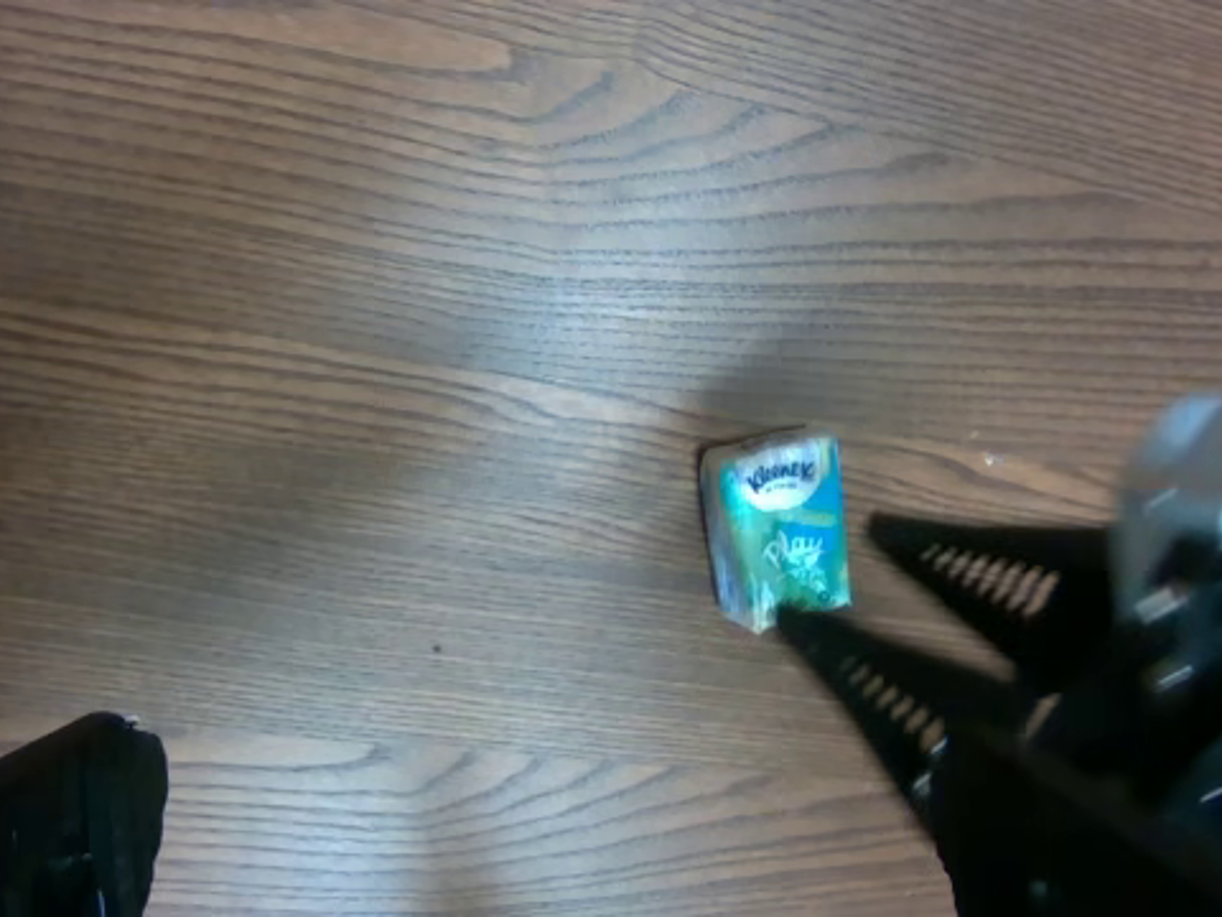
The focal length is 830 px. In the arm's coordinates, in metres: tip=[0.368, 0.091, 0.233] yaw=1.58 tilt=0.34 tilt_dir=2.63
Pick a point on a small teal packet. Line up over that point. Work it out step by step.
Small teal packet: at (772, 475)
Going straight down, the gripper lands at: (435, 446)
Error right in the image ≈ 0.129 m
Error up in the image ≈ -0.009 m
Image right, in the arm's axes = (cos(yaw), sin(yaw)) = (cos(1.58), sin(1.58)) = (-0.009, 1.000)
Image up, in the arm's axes = (-sin(yaw), cos(yaw)) = (-1.000, -0.009)
Move = error right · image right + error up · image up = 0.129 · (-0.009, 1.000) + (-0.009) · (-1.000, -0.009) = (0.008, 0.129) m
Target = tip + move = (0.368, 0.091) + (0.008, 0.129) = (0.376, 0.220) m
Distance to move = √(0.008² + 0.129²) = 0.129 m
Lined up already (within 0.02 m)? 0.129 ≥ 0.02, so no
